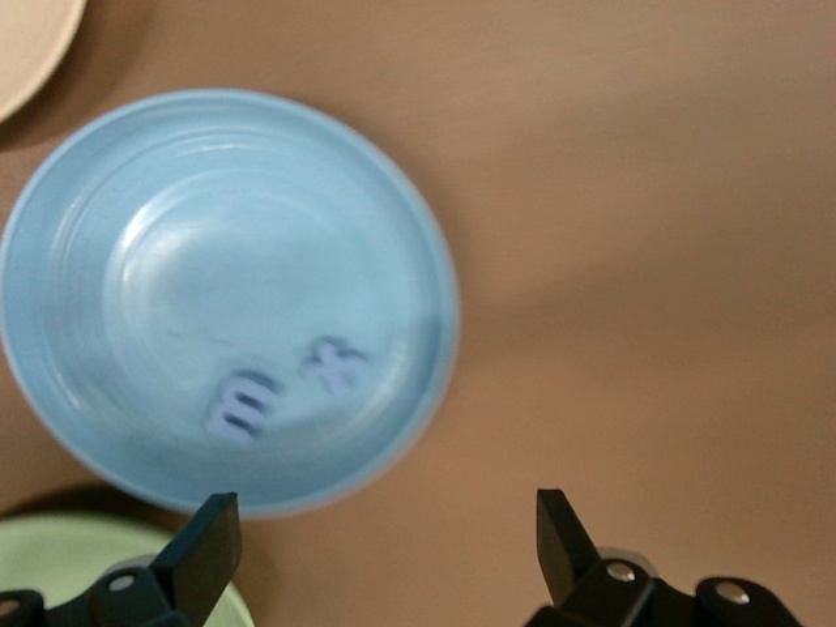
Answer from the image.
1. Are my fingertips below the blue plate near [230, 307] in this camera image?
Yes.
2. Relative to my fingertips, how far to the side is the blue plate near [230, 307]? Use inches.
Looks like 3.2in to the left.
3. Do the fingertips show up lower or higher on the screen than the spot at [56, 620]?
In the image, the fingertips appear higher than the spot at [56, 620].
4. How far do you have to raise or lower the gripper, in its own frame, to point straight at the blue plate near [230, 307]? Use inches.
Move the gripper 2.1in up.
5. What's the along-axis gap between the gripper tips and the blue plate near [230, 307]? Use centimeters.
I'd say 9.1cm.
